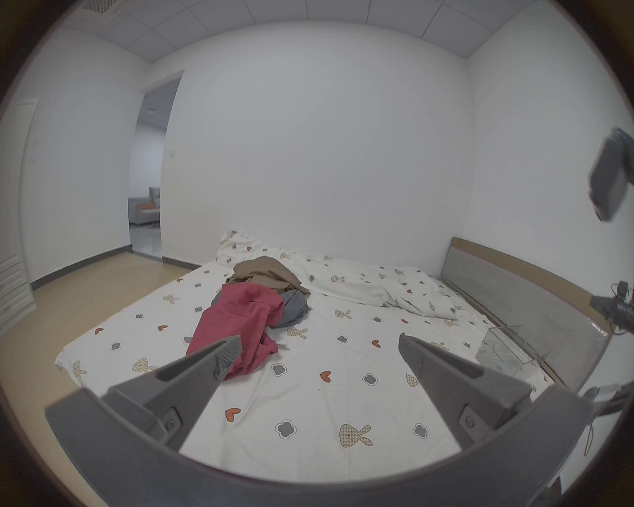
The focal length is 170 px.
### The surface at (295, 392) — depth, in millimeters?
Around 383 millimeters.

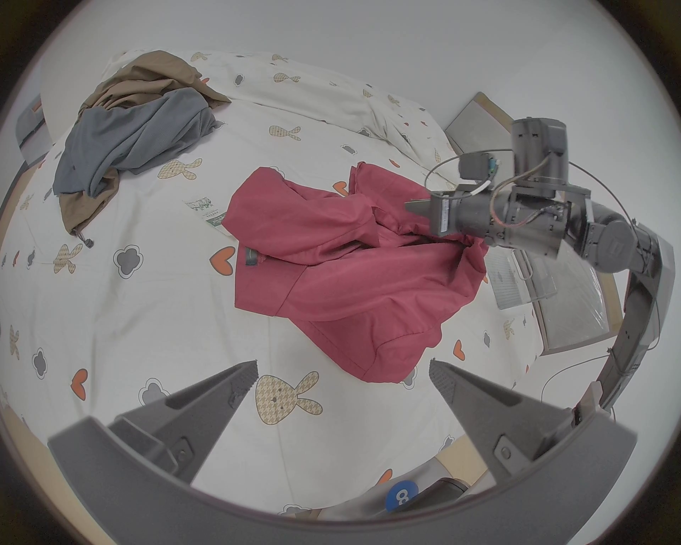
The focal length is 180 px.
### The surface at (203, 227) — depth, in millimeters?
Around 224 millimeters.

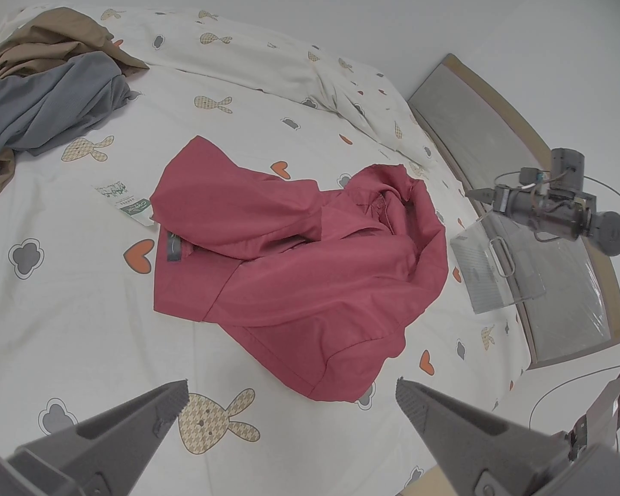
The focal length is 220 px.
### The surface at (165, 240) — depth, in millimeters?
Around 216 millimeters.

